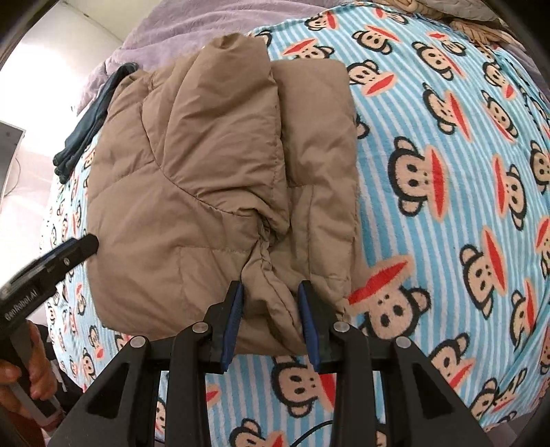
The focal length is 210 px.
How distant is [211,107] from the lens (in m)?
0.121

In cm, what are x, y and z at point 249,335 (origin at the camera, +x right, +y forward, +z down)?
(-1.1, 10.9, 5.6)

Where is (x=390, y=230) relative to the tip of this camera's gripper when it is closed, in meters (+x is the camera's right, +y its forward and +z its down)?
(0.107, 0.038, -0.040)

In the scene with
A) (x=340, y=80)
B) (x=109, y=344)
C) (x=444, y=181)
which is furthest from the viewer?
(x=109, y=344)

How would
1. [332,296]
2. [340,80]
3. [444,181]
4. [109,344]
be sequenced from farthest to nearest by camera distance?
1. [109,344]
2. [444,181]
3. [340,80]
4. [332,296]

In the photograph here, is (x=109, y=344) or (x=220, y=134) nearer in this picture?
(x=220, y=134)

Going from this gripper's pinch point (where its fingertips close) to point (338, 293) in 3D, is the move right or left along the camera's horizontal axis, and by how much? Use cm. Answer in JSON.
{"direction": "right", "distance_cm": 3.6}

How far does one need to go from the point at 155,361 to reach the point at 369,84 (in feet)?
1.081

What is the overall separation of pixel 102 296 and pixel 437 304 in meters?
0.286

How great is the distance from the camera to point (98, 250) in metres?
0.133

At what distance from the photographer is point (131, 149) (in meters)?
0.138

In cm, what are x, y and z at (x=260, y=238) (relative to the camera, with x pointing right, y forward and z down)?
(-0.5, 12.7, 0.2)

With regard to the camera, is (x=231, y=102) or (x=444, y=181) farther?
(x=444, y=181)

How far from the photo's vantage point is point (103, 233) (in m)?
0.133

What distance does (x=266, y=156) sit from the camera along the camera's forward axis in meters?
0.123

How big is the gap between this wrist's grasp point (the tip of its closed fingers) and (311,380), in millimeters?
115

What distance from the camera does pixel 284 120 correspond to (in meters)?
0.130

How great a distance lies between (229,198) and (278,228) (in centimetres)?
3.4

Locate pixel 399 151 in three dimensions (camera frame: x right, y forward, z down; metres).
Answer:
(0.132, 0.173, -0.085)

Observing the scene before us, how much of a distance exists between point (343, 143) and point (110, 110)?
0.302m

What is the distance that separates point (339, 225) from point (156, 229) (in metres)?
0.112

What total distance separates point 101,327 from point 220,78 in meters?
0.441

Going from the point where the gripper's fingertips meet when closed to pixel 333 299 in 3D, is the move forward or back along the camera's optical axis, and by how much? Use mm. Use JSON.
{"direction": "back", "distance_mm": 23}

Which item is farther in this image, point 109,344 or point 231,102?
point 109,344

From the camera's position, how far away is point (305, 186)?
0.415ft

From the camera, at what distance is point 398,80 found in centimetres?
18.2

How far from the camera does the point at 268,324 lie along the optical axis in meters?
0.110
